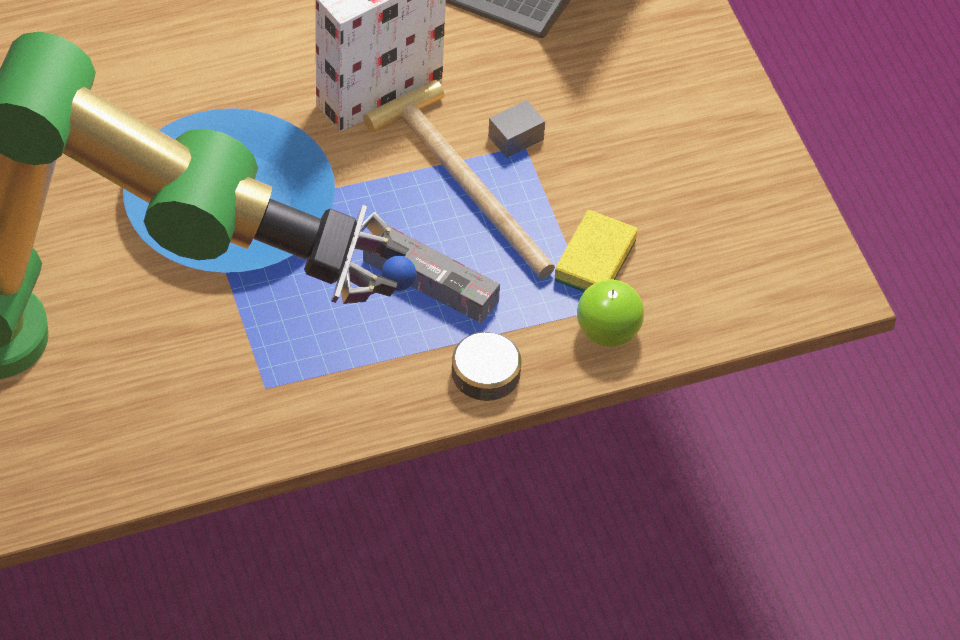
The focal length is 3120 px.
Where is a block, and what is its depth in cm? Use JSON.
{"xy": [516, 128], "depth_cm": 404.1}
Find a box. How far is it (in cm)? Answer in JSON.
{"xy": [445, 278], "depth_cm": 388.8}
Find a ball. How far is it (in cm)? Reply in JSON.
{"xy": [399, 272], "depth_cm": 352.5}
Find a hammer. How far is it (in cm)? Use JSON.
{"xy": [457, 168], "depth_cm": 401.4}
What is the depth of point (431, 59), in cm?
408.4
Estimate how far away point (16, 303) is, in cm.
374.2
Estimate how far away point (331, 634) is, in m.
4.52
